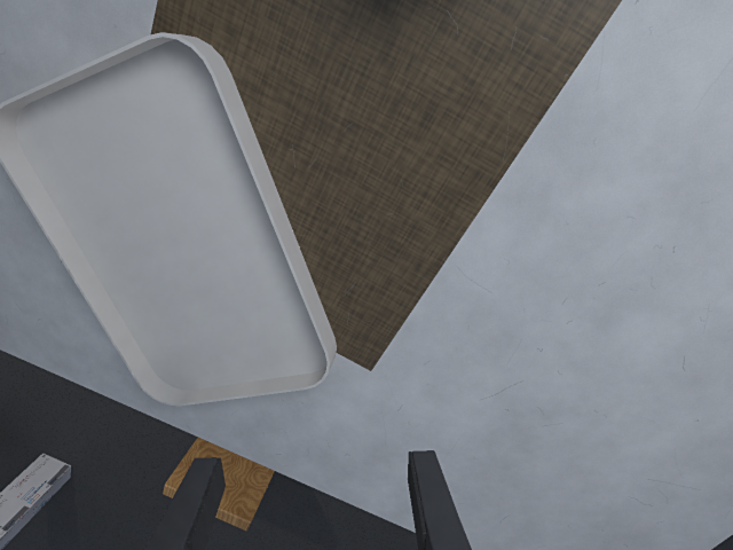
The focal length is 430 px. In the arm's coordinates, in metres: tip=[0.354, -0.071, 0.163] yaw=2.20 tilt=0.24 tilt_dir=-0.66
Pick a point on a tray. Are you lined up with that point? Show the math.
Tray: pixel (170, 221)
Where the gripper would land: (406, 214)
Gap right in the picture ≈ -0.206 m
Gap up in the picture ≈ -0.018 m
Picture right, in the arm's axes = (cos(yaw), sin(yaw)) = (cos(2.20), sin(2.20)) = (-0.589, 0.808)
Picture up, in the arm's axes = (-sin(yaw), cos(yaw)) = (-0.808, -0.589)
Move = gap right · picture right + gap up · picture up = -0.206 · (-0.589, 0.808) + (-0.018) · (-0.808, -0.589) = (0.136, -0.156) m
Target = tip + move = (0.354, -0.071) + (0.136, -0.156) = (0.490, -0.227) m
Length of the move = √(0.136² + (-0.156)²) = 0.207 m
Lined up (within 0.02 m)? 0.207 ≥ 0.02, so no
